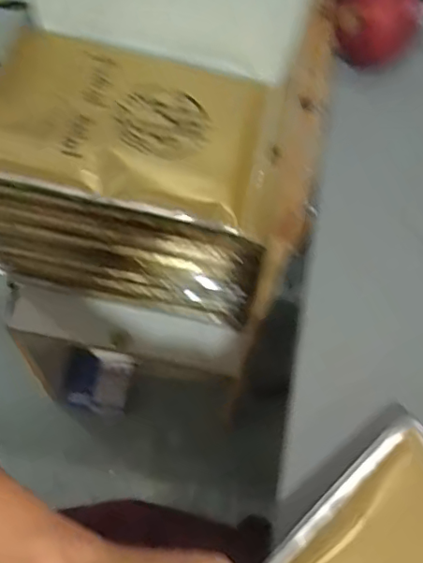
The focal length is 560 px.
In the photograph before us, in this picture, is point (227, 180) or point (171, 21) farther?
point (171, 21)

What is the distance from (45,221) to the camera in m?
0.673

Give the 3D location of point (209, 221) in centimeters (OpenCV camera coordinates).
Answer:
(-0.2, -6.6, 61.6)

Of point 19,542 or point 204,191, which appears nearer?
point 19,542

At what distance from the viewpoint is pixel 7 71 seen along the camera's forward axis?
658 mm

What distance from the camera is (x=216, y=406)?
3.276 ft

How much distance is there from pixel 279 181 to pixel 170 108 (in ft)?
0.516

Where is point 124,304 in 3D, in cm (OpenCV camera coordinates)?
(-12.6, 3.3, 81.7)

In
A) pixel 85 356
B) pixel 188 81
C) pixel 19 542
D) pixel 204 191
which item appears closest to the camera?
pixel 19 542

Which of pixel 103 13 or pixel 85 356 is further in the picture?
pixel 85 356

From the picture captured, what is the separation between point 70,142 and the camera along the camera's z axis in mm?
629

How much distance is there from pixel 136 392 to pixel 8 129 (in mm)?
569

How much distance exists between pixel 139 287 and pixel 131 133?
0.738ft

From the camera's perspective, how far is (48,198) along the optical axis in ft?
2.093

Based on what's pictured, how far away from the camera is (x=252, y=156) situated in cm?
66.3

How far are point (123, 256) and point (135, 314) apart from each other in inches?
5.00

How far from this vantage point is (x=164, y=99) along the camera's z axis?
2.219 ft

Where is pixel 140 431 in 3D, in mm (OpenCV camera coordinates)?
(-131, 279, 1037)

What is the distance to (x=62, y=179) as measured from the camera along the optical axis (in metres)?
0.624

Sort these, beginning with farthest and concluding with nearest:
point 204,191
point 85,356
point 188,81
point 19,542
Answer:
point 85,356
point 188,81
point 204,191
point 19,542

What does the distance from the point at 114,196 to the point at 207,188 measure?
101 millimetres

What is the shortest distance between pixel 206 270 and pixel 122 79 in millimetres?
250

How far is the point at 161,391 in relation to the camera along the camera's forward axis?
1041mm
